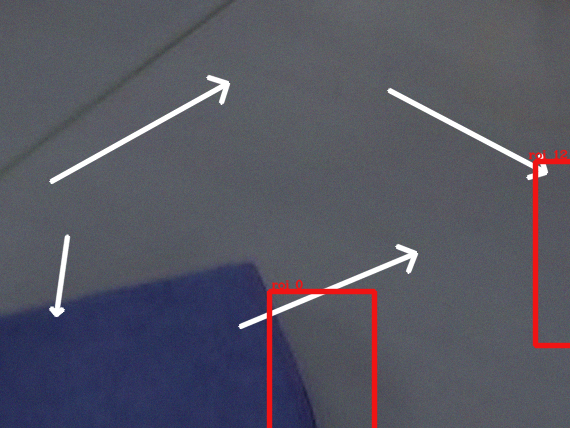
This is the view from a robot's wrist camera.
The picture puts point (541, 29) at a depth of 577 millimeters.
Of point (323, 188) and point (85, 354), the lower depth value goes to point (85, 354).
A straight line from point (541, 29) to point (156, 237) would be 292 millimeters long.
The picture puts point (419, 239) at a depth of 429 millimeters.
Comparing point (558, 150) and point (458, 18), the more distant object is point (458, 18).
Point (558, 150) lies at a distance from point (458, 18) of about 135 millimeters.
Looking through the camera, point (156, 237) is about 420 millimeters away.
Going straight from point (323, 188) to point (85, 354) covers 160 millimeters.
